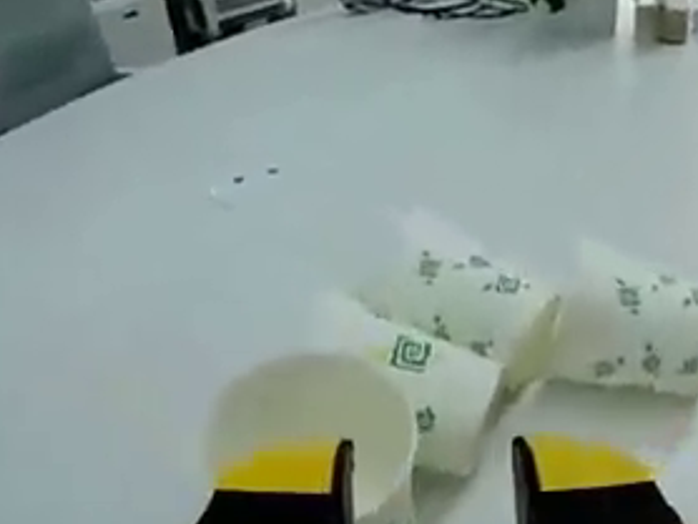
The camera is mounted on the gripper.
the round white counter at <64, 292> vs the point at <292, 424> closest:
the point at <292, 424>
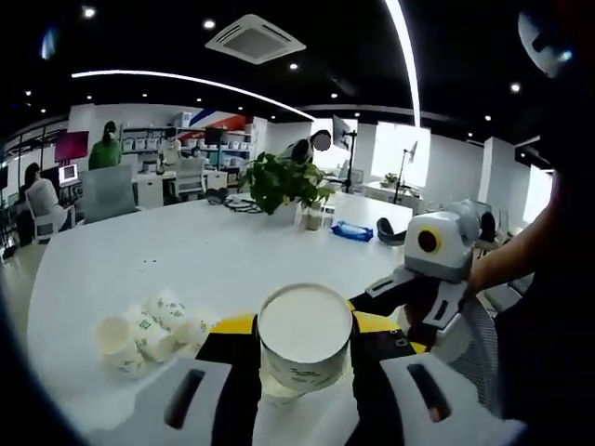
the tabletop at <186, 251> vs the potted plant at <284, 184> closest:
the tabletop
